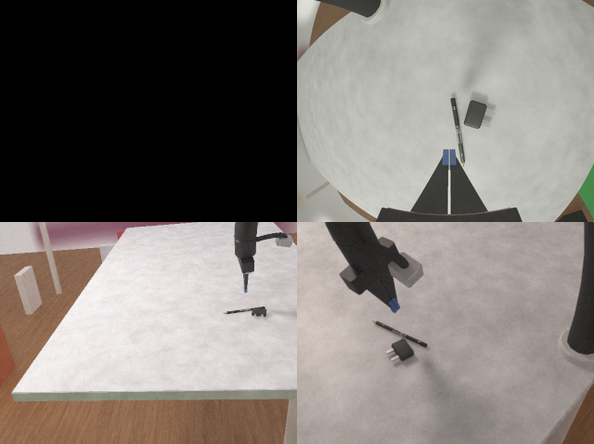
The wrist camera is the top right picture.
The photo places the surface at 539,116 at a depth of 19.2 cm.
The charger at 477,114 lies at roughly 20.6 cm from the camera.
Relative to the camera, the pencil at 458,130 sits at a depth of 22.8 cm.
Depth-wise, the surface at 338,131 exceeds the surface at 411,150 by 8.3 cm.
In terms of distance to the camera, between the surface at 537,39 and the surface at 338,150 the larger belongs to the surface at 338,150.
